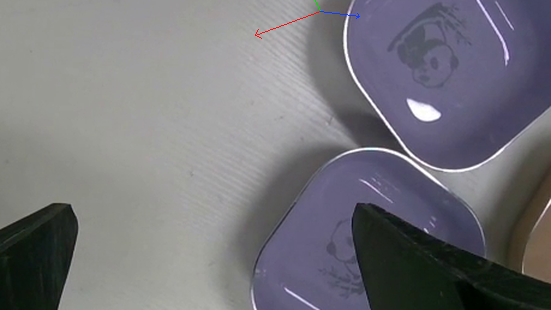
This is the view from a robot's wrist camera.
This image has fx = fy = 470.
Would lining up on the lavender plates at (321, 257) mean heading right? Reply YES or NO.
YES
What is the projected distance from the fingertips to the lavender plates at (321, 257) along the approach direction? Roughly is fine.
approx. 74 millimeters
